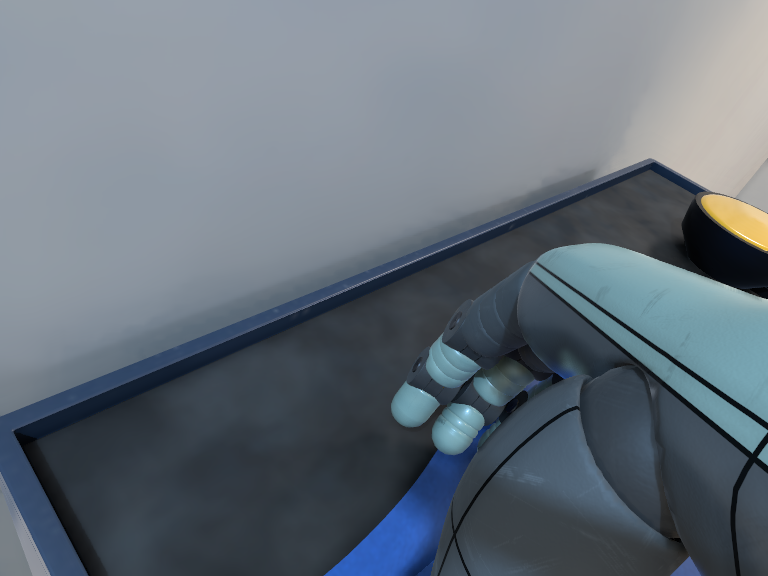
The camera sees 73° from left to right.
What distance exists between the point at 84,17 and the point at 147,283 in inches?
4.80

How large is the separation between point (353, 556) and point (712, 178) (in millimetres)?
1664

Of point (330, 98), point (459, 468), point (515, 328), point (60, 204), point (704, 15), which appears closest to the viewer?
point (515, 328)

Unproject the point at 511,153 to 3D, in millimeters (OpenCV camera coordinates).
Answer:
(109, -115, 448)

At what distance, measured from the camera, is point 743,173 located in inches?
81.29

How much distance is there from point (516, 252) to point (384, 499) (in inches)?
9.23

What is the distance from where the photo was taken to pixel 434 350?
0.683 ft

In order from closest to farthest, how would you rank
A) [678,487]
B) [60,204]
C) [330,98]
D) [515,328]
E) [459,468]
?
[678,487]
[515,328]
[60,204]
[459,468]
[330,98]

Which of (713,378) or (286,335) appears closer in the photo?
(713,378)

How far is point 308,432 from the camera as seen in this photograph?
22.8 cm

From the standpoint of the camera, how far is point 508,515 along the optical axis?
0.09 m

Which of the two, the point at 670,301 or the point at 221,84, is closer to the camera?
the point at 670,301

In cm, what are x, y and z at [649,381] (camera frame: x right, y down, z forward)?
(4.2, 1.5, 8.3)

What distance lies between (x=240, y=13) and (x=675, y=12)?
0.49 meters

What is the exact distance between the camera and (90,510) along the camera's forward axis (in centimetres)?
18.1

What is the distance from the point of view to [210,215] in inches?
9.95

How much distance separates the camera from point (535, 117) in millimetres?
436

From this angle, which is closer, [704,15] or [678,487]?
[678,487]

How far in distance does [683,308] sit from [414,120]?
0.26 meters

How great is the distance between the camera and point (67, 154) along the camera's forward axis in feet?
0.61

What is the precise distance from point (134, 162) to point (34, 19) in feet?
0.20

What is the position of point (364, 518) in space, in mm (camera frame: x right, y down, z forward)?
(-8, 91, 206)

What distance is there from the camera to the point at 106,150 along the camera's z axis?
0.644ft
